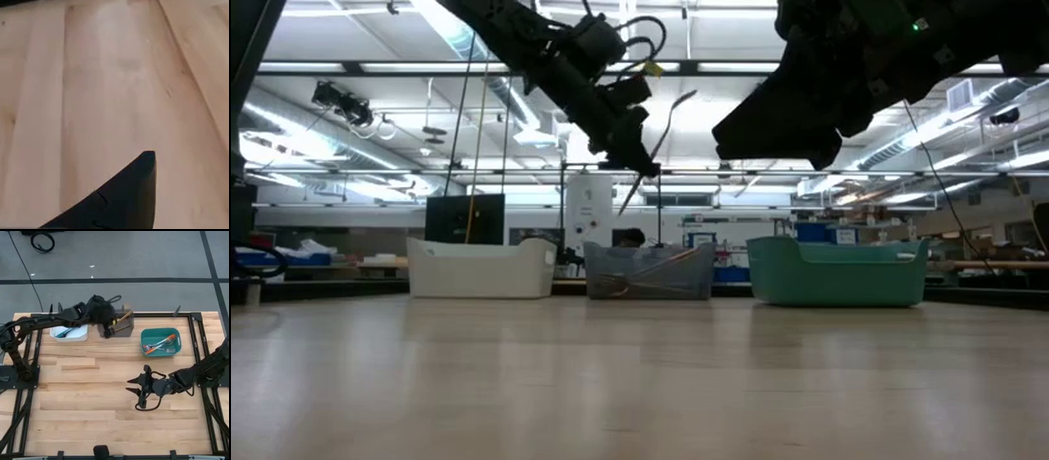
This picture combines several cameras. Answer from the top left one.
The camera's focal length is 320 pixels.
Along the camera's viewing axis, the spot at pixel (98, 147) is 287 mm out.
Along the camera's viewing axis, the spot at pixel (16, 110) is 347 mm out.
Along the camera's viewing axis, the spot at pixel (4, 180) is 285 mm out.
